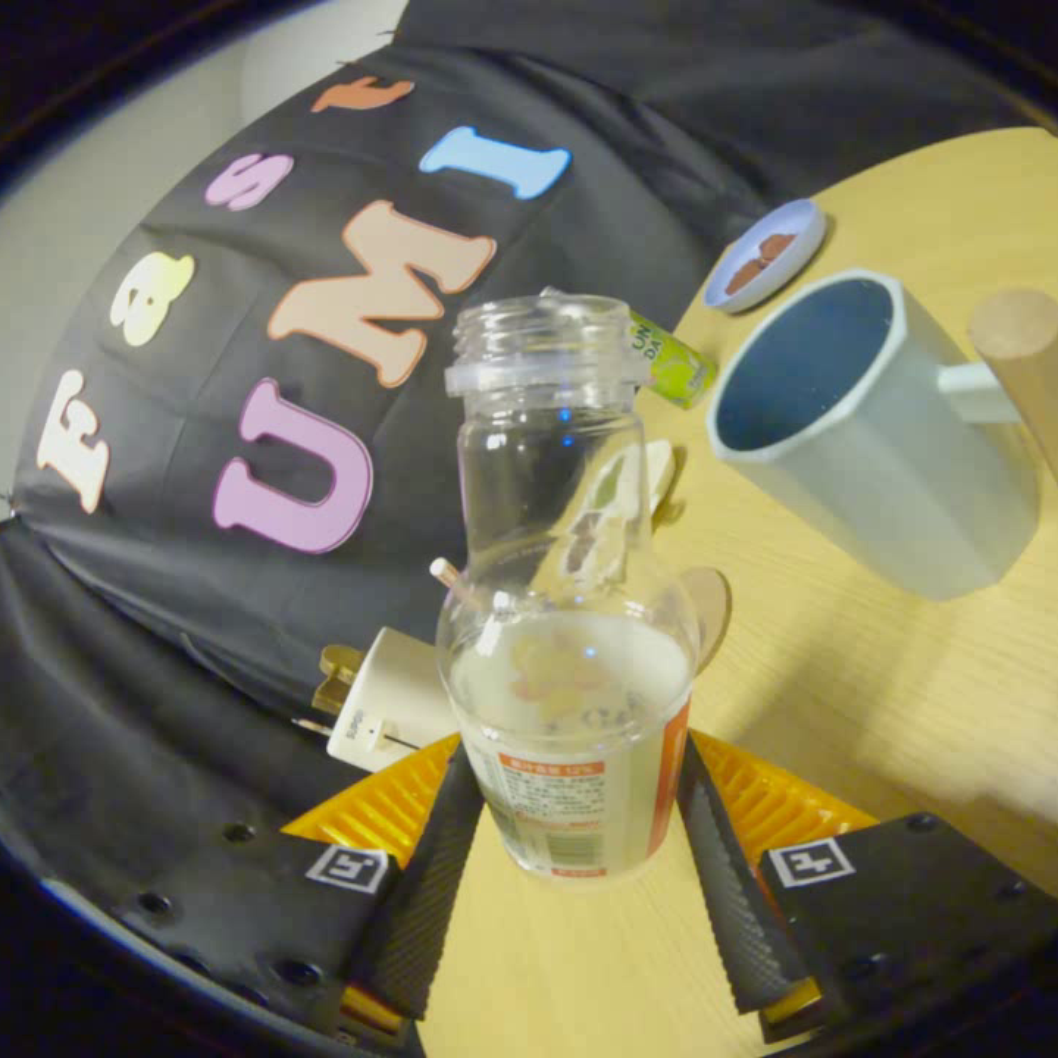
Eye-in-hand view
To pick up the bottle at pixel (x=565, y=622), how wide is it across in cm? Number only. 5.0
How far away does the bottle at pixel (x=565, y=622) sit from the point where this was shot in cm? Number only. 9.4
